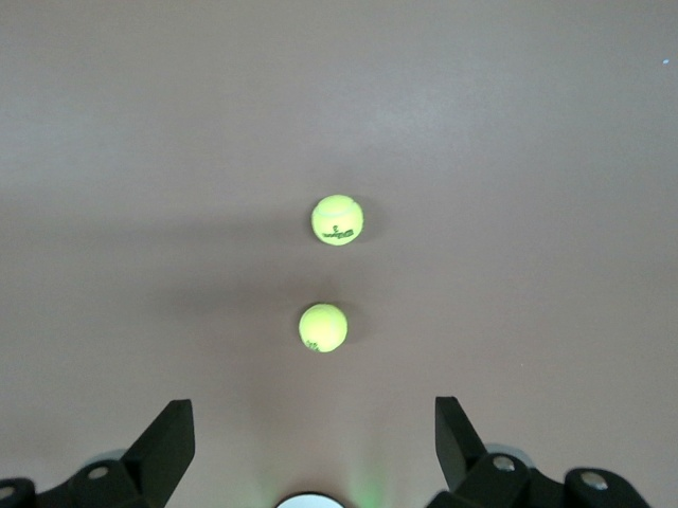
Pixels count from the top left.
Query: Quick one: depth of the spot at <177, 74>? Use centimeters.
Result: 53.9
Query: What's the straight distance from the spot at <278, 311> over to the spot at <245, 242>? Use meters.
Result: 0.114
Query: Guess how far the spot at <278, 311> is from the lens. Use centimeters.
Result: 61.7
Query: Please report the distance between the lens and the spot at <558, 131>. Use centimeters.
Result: 54.9
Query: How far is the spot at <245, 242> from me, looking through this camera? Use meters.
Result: 0.593
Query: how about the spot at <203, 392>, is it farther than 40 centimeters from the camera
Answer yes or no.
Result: Yes
